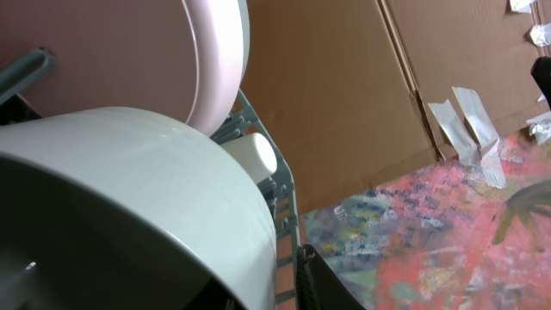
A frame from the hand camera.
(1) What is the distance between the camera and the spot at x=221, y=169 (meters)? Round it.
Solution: Estimated at 0.08 m.
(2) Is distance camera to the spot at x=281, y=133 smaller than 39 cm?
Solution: no
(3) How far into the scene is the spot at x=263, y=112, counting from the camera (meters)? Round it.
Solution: It's roughly 0.79 m from the lens.
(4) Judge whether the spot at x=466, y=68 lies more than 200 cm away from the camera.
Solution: no
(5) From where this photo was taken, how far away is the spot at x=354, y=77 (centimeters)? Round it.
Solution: 73 cm or so.
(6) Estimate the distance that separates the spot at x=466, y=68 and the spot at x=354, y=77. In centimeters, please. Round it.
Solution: About 28 cm.
